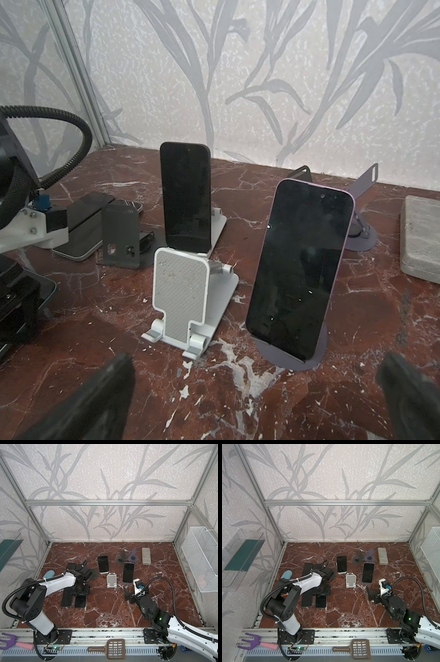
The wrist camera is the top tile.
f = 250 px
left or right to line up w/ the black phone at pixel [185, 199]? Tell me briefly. Should be left.
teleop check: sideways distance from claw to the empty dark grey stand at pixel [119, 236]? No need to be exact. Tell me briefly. 193mm left to line up with the empty dark grey stand at pixel [119, 236].
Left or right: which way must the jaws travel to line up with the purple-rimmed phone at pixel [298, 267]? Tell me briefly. Right.
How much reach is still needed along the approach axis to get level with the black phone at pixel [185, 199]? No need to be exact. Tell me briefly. 262mm from the fingertips.
